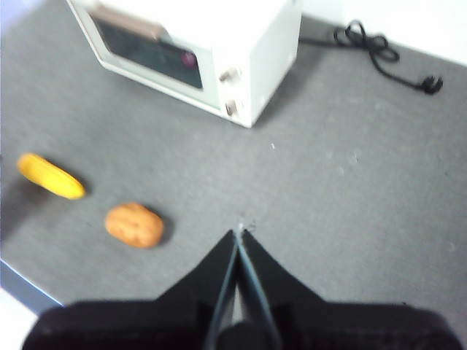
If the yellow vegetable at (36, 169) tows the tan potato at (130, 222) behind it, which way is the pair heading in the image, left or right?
Left
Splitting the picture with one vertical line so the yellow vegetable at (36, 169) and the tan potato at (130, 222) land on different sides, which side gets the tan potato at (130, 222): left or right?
Right
